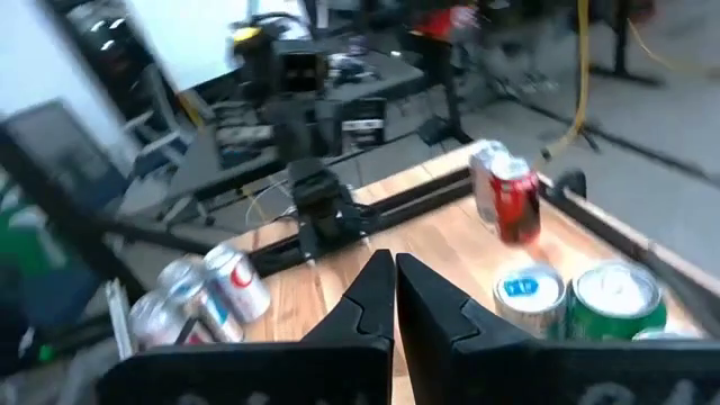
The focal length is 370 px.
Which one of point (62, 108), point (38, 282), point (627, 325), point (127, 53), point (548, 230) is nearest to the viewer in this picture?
point (627, 325)

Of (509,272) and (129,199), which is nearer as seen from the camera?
(509,272)

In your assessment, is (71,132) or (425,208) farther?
(71,132)

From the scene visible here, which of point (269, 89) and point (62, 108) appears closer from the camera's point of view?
point (269, 89)

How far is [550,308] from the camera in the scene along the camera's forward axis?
256 millimetres

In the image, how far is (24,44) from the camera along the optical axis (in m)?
2.647

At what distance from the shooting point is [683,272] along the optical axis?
1.404 ft

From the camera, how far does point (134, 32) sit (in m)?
2.790

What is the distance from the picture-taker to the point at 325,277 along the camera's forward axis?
632 millimetres

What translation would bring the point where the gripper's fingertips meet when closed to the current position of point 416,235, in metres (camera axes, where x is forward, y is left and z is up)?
(0.544, -0.079, -0.040)

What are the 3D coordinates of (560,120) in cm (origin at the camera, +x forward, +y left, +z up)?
(266.9, -142.8, 60.4)

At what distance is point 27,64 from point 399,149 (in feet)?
9.342

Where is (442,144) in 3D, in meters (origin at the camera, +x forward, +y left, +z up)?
(2.841, -0.590, 0.454)

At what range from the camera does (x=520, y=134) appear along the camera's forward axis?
2.675m

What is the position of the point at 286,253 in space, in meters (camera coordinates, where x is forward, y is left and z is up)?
(0.688, 0.152, -0.096)

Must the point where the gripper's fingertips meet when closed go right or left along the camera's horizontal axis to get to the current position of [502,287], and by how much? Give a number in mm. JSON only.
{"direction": "right", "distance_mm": 95}

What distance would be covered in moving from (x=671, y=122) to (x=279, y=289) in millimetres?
2694

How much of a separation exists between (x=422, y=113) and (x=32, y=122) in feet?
9.989

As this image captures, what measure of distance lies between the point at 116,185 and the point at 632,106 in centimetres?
390.6

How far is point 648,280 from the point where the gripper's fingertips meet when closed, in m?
0.250

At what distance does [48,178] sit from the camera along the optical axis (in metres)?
0.520

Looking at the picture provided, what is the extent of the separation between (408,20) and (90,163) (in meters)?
2.657

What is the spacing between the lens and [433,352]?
68 millimetres

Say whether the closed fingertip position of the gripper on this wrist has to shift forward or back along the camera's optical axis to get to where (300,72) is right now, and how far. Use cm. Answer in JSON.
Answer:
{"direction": "forward", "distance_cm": 27.7}

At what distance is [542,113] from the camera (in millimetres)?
2859

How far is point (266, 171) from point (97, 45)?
116.12 inches

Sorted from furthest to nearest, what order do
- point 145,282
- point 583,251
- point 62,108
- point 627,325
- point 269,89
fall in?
point 62,108 → point 145,282 → point 583,251 → point 269,89 → point 627,325
